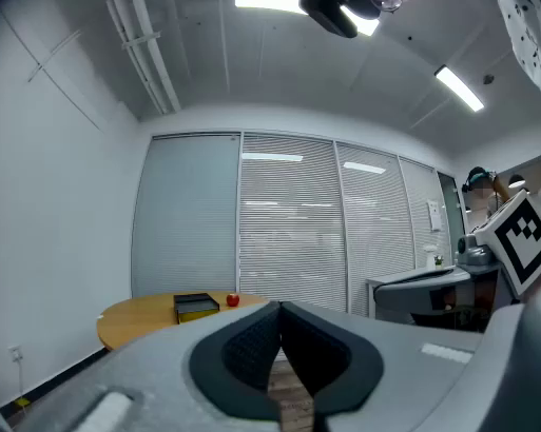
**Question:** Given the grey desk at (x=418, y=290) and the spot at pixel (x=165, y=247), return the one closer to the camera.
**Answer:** the grey desk at (x=418, y=290)

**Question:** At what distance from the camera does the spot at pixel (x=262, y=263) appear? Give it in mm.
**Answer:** 1431 millimeters

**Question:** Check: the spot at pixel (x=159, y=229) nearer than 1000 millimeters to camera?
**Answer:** no

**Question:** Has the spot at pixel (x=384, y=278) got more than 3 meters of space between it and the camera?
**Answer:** no

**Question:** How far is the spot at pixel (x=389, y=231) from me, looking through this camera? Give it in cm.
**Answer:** 167.5 centimeters

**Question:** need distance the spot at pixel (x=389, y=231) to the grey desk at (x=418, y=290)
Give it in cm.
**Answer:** 207.0 centimeters

